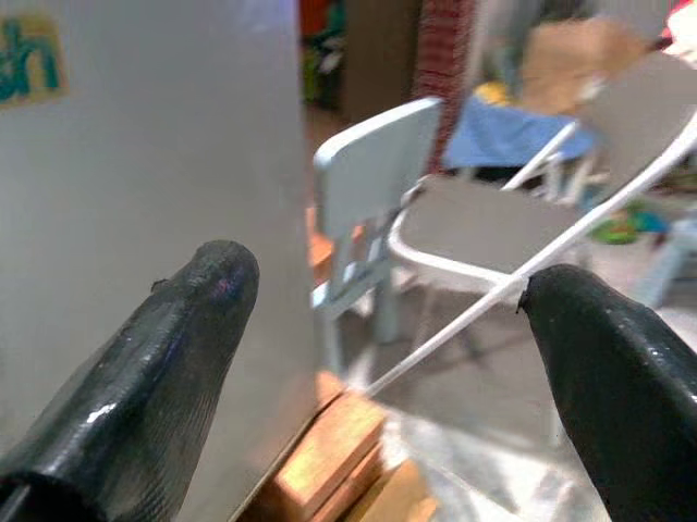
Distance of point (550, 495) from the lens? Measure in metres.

0.853

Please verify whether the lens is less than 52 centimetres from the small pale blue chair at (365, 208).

no

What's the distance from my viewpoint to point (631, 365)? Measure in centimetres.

6.8

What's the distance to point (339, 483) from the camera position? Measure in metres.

0.736

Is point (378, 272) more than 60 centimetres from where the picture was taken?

yes

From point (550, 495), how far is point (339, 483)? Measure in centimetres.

43.4

